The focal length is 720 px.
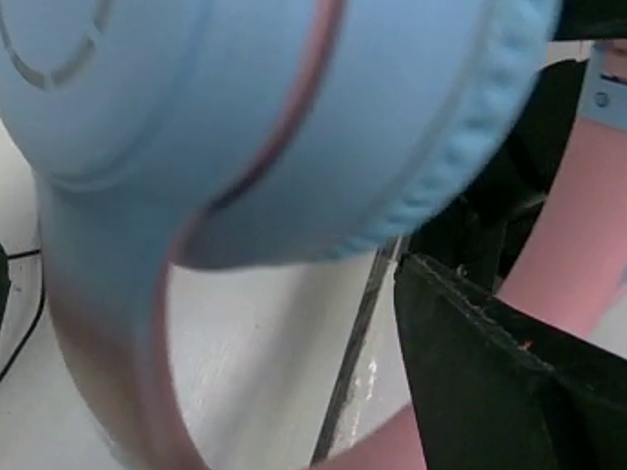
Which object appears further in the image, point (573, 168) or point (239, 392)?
point (239, 392)

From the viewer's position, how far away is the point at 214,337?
406 millimetres

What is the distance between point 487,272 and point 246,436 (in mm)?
226

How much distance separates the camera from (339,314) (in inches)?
18.20

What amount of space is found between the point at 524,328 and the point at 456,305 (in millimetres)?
13

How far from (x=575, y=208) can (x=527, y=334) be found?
4.48 inches

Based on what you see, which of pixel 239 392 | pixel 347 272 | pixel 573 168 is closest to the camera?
pixel 573 168

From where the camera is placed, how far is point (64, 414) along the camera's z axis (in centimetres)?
34.5

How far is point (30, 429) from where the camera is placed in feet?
1.09

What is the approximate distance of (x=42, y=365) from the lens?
0.35 metres

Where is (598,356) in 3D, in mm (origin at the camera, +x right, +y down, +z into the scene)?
(36, 15, 97)

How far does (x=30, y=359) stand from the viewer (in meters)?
0.34

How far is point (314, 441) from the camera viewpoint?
1.383 feet

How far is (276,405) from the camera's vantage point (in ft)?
1.36

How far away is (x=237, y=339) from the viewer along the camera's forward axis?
0.41 m

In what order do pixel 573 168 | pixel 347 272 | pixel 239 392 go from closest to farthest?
pixel 573 168, pixel 239 392, pixel 347 272

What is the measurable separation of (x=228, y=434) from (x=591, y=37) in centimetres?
29.4

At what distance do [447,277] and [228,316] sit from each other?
0.984ft

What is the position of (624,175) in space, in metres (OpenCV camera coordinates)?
(0.083, -0.016, 0.203)

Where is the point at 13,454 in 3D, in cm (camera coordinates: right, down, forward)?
(-14.0, 10.3, 32.6)

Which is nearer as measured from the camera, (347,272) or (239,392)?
(239,392)

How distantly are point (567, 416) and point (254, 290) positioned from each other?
35.7 centimetres
